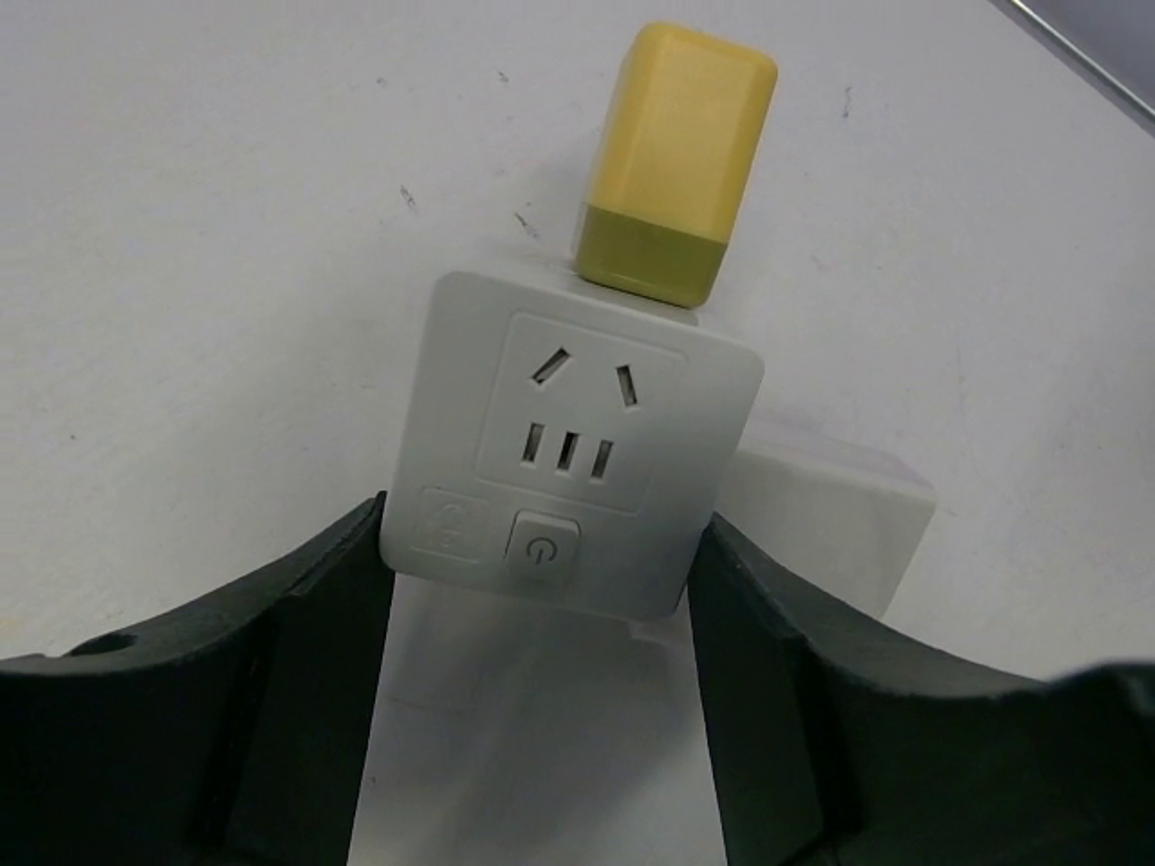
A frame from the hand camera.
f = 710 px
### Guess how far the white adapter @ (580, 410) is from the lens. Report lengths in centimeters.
About 11.9 centimeters.

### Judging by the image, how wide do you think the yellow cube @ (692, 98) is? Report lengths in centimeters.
About 2.6 centimeters.

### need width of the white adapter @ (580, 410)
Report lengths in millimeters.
About 55 millimeters.

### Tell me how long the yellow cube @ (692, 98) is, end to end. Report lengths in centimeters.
About 4.4 centimeters.

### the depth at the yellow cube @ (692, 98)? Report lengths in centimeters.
About 11.7 centimeters.

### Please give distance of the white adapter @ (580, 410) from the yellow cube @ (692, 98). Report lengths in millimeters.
About 55 millimeters.

